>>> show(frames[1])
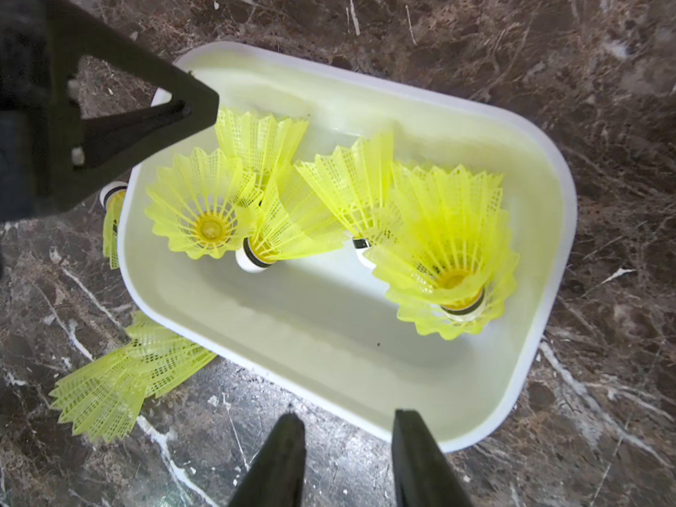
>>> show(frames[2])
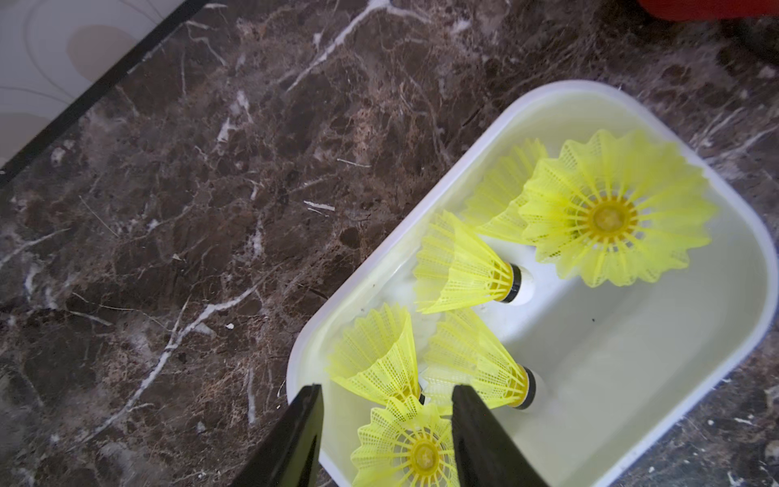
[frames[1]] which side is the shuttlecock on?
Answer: Left.
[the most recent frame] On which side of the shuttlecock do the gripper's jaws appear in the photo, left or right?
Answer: Left.
